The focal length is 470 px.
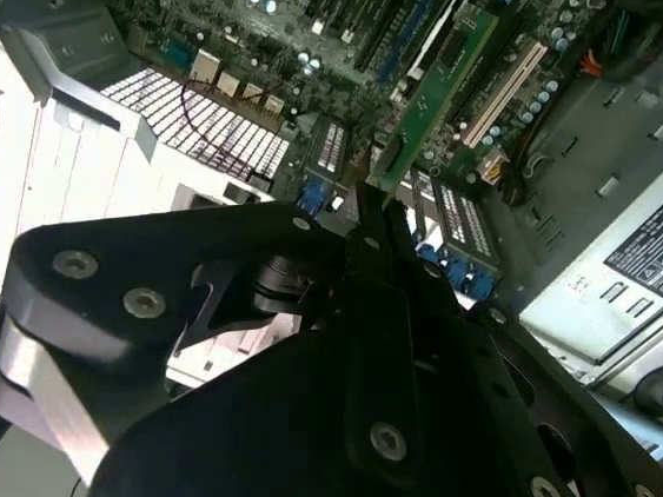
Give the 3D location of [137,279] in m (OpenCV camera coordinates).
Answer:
(-0.032, 0.005, 0.079)

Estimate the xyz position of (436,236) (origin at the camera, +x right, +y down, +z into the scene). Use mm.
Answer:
(68, -8, 303)

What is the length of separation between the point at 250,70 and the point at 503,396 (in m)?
0.330

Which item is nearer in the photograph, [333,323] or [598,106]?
[333,323]

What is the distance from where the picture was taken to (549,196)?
0.302 metres

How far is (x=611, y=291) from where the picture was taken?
0.849ft

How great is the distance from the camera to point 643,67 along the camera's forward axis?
0.266m

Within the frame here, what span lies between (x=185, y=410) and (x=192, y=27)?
1.137 feet

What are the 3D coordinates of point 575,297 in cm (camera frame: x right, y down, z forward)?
(14.0, 2.8, 26.3)

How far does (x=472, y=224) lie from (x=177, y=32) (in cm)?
26.4

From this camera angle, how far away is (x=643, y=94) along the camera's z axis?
10.14 inches

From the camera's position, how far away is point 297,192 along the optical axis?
0.906ft

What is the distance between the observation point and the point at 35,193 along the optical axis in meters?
0.462

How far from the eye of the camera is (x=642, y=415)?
519 millimetres

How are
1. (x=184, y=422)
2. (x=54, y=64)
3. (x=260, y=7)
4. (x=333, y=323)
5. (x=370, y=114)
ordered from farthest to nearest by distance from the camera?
(x=370, y=114) → (x=260, y=7) → (x=54, y=64) → (x=333, y=323) → (x=184, y=422)

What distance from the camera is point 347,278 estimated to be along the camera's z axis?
10.2 centimetres

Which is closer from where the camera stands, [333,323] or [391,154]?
[333,323]

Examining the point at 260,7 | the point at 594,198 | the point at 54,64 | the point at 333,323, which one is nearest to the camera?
the point at 333,323

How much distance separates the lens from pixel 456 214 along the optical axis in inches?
13.55

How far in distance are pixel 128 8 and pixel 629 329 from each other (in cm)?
40.3

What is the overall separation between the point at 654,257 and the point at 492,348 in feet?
0.670

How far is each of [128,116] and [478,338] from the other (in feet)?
0.718
